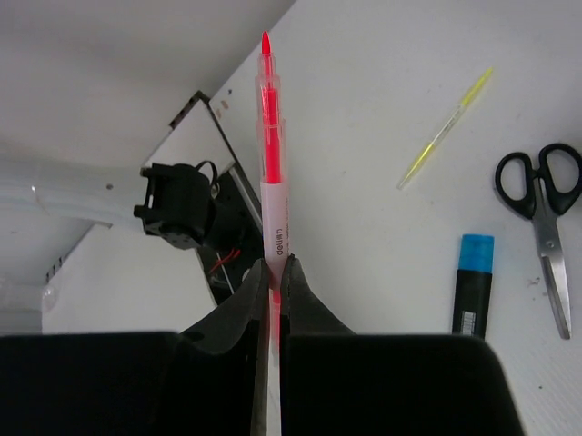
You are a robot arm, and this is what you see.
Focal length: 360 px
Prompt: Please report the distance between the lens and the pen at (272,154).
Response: ~11.3 cm

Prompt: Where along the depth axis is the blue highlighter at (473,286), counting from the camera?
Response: ~29.8 cm

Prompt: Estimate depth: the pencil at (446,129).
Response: ~36.6 cm

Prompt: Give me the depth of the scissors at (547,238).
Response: ~28.6 cm

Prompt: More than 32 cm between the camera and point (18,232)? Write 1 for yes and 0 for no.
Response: 1

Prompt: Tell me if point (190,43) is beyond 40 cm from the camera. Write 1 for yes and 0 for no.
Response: 1

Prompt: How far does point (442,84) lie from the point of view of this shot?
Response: ~38.5 cm

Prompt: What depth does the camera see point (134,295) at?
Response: ~61.3 cm

